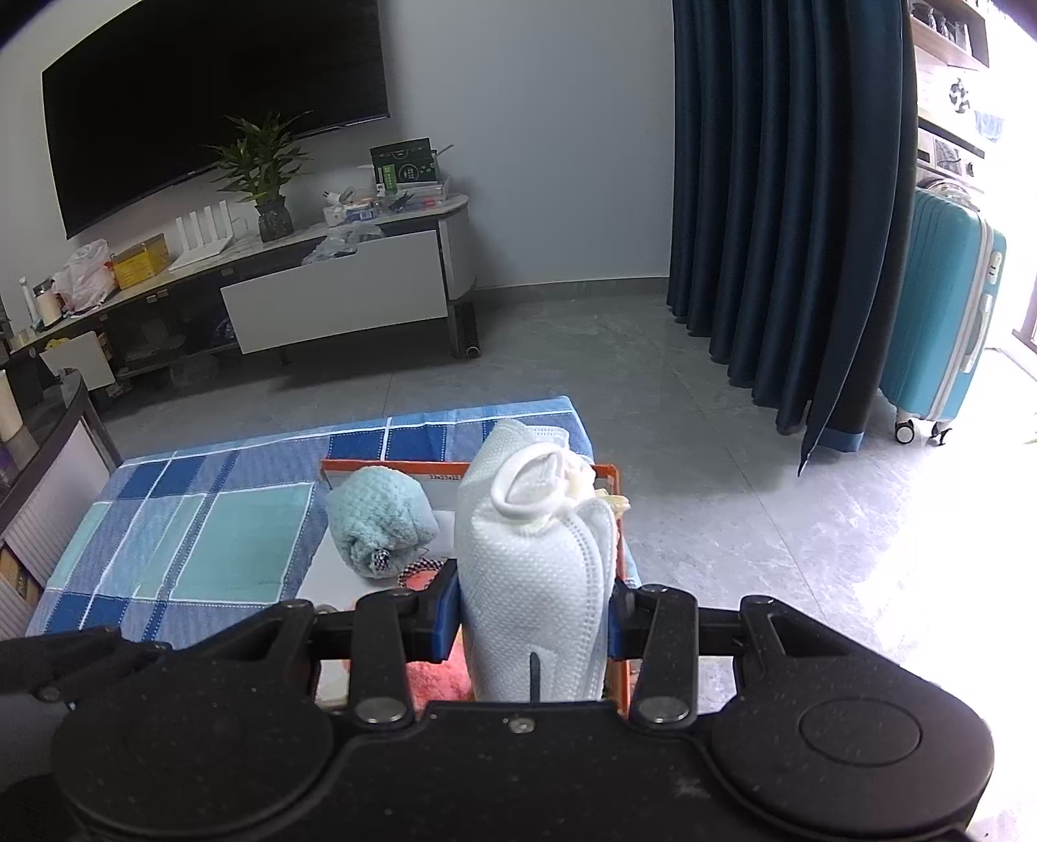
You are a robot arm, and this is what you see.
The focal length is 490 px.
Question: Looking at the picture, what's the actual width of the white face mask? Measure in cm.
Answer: approx. 3.6 centimeters

